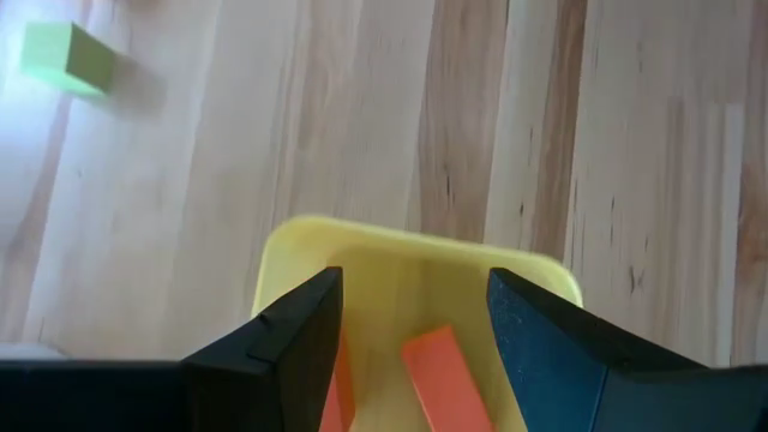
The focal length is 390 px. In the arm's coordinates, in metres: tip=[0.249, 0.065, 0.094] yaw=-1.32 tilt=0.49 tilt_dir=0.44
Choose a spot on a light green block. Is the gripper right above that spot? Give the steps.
Light green block: pixel (67, 59)
Going straight down, the gripper lands at: (425, 278)
Gap right in the image ≈ -0.199 m
Gap up in the image ≈ 0.123 m
Image right, in the arm's axes = (cos(yaw), sin(yaw)) = (cos(-1.32), sin(-1.32)) = (0.248, -0.969)
Image up, in the arm's axes = (-sin(yaw), cos(yaw)) = (0.969, 0.248)
Move = gap right · image right + gap up · image up = -0.199 · (0.248, -0.969) + 0.123 · (0.969, 0.248) = (0.070, 0.223) m
Target = tip + move = (0.249, 0.065) + (0.070, 0.223) = (0.319, 0.288) m
Distance to move = √(0.070² + 0.223²) = 0.234 m
Lined up (within 0.02 m)? 0.234 ≥ 0.02, so no
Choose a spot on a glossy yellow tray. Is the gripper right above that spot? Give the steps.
Glossy yellow tray: pixel (414, 274)
Going straight down, the gripper lands at: (425, 278)
Gap right in the image ≈ -0.007 m
Gap up in the image ≈ 0.003 m
Image right, in the arm's axes = (cos(yaw), sin(yaw)) = (cos(-1.32), sin(-1.32)) = (0.248, -0.969)
Image up, in the arm's axes = (-sin(yaw), cos(yaw)) = (0.969, 0.248)
Move = gap right · image right + gap up · image up = -0.007 · (0.248, -0.969) + 0.003 · (0.969, 0.248) = (0.001, 0.008) m
Target = tip + move = (0.249, 0.065) + (0.001, 0.008) = (0.250, 0.073) m
Distance to move = √(0.001² + 0.008²) = 0.008 m
Lined up (within 0.02 m)? 0.008 < 0.02, so yes
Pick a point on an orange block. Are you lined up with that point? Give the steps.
Orange block: pixel (449, 396)
Going straight down, the gripper lands at: (425, 278)
Gap right in the image ≈ 0.010 m
Gap up in the image ≈ -0.056 m
Image right, in the arm's axes = (cos(yaw), sin(yaw)) = (cos(-1.32), sin(-1.32)) = (0.248, -0.969)
Image up, in the arm's axes = (-sin(yaw), cos(yaw)) = (0.969, 0.248)
Move = gap right · image right + gap up · image up = 0.010 · (0.248, -0.969) + (-0.056) · (0.969, 0.248) = (-0.052, -0.024) m
Target = tip + move = (0.249, 0.065) + (-0.052, -0.024) = (0.197, 0.041) m
Distance to move = √((-0.052)² + (-0.024)²) = 0.057 m
Lined up (within 0.02 m)? 0.057 ≥ 0.02, so no
